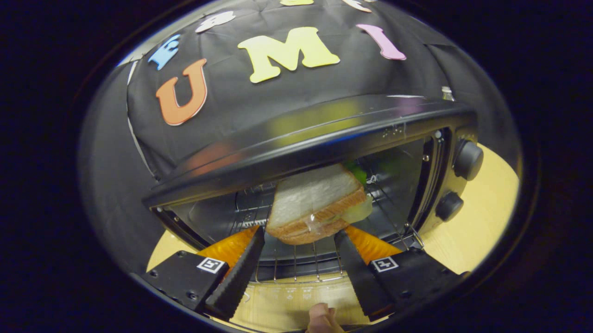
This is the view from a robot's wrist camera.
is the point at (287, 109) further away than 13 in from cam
yep
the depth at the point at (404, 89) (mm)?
approximately 432 mm
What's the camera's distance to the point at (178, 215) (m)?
approximately 0.102 m
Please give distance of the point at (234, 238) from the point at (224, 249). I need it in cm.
approximately 2.0 cm
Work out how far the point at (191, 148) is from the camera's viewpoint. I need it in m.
approximately 0.479 m
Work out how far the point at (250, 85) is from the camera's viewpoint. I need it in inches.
approximately 16.6 in
